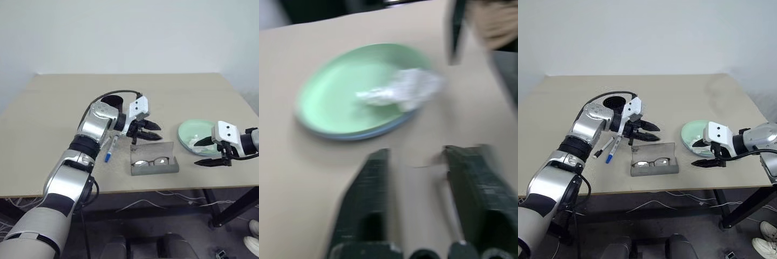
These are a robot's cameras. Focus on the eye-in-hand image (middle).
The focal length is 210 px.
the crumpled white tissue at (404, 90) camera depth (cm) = 23.8
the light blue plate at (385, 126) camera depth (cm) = 25.4
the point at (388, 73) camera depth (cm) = 32.9
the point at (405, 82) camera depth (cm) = 24.8
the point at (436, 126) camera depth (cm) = 26.3
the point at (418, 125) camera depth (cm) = 26.9
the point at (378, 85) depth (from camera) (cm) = 31.9
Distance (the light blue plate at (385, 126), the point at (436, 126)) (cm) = 6.5
